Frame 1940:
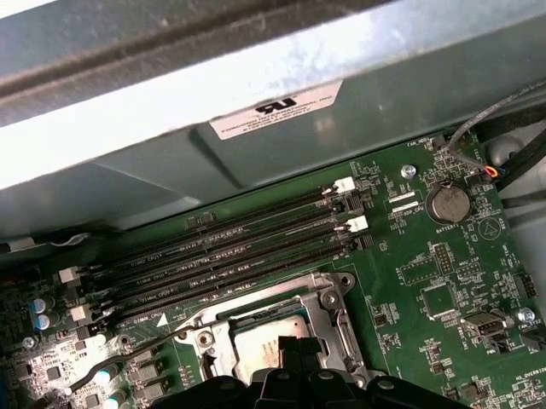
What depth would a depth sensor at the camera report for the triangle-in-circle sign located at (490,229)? 185 millimeters
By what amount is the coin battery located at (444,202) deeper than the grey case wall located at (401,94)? 79 millimeters
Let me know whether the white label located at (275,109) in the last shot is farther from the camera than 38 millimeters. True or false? true
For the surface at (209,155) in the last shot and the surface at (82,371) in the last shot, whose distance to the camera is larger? the surface at (82,371) in the last shot
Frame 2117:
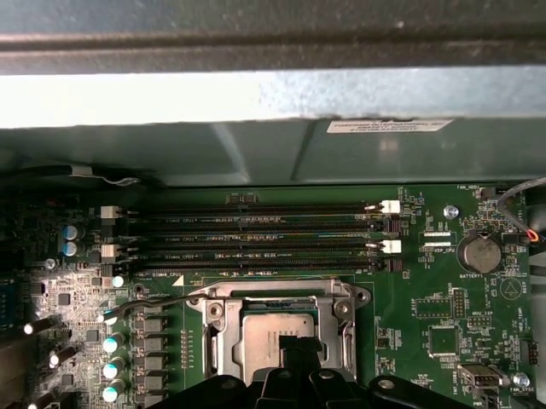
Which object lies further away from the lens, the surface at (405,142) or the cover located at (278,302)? the cover located at (278,302)
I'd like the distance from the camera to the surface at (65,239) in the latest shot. 192 millimeters
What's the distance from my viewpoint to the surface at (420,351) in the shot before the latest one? 182 millimeters
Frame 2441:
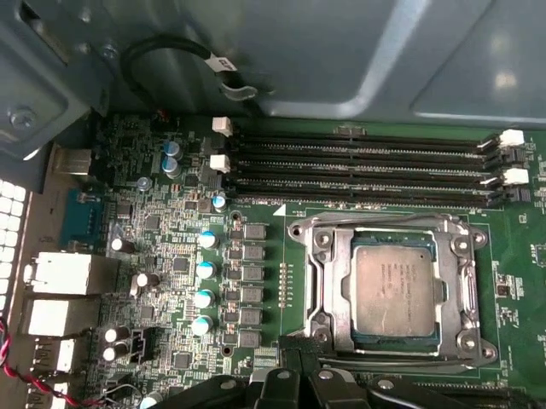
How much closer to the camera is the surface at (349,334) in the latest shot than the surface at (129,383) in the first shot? 26 millimeters
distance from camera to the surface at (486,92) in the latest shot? 158 millimeters
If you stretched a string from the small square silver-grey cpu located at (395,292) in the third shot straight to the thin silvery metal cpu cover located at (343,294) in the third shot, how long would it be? 25 millimeters
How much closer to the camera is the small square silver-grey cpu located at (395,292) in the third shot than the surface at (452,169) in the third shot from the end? 26 millimeters
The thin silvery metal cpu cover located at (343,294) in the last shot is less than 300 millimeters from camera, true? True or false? true
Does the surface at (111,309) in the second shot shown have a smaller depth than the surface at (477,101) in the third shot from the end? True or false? false
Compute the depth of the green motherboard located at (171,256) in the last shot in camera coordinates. 172 millimeters
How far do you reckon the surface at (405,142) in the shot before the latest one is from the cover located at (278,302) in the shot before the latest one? 116 millimeters
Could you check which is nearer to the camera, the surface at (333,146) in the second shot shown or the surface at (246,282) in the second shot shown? the surface at (333,146) in the second shot shown
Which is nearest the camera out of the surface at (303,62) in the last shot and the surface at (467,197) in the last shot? the surface at (303,62) in the last shot
